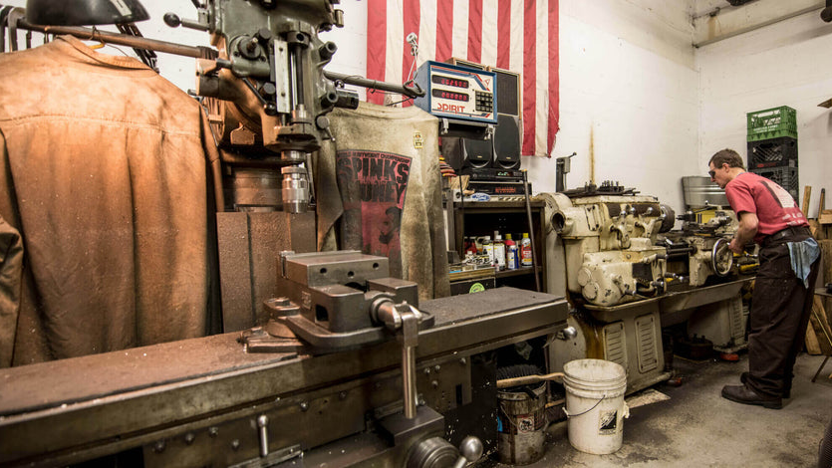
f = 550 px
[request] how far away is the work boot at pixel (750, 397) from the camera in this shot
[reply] 2.52m
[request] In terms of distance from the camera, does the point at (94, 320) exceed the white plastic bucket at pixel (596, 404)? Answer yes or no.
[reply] no
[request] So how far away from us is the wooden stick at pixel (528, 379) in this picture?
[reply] 2.11m
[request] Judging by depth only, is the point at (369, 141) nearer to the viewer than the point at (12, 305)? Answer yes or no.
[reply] no
